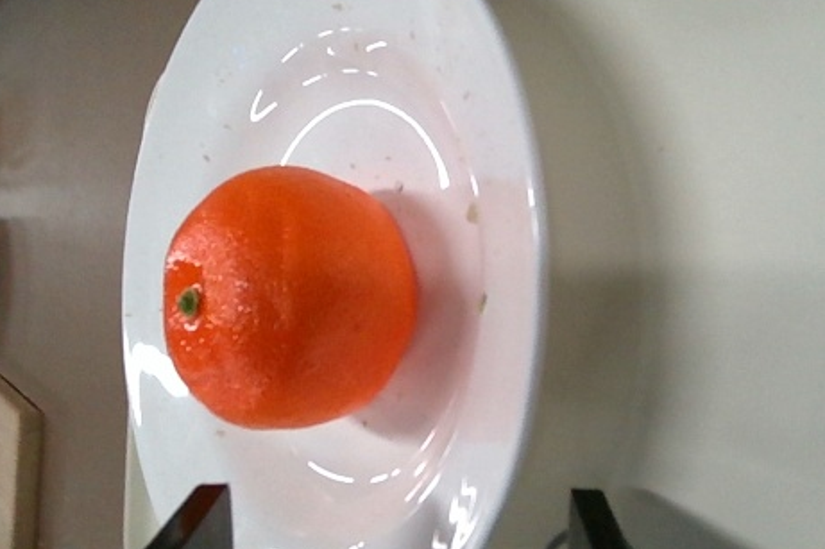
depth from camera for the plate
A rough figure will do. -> About 18 cm.
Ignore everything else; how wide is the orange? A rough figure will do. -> Maybe 7 cm.
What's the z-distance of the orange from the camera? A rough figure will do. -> Roughly 16 cm.
